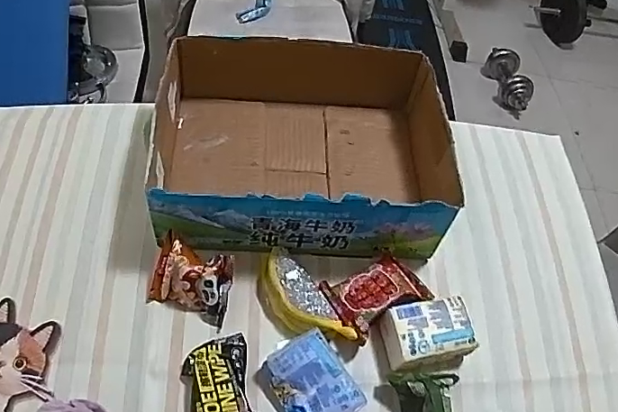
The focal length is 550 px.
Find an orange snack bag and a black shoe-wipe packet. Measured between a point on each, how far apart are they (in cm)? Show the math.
Orange snack bag: at (189, 278), depth ≈ 56.3 cm
Black shoe-wipe packet: at (223, 398), depth ≈ 51.4 cm
Gap across the image ≈ 11.8 cm
Depth gap = 56.3 - 51.4 = 4.9 cm
Straight-line distance = √(gap across the image² + depth gap²) = √(11.8² + 4.9²) = 12.8 cm
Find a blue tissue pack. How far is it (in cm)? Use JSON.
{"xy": [313, 386], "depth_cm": 51.9}
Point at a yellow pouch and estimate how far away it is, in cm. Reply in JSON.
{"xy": [297, 296], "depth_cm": 57.0}
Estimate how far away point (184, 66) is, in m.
0.668
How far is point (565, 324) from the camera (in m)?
0.572
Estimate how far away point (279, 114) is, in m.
0.707
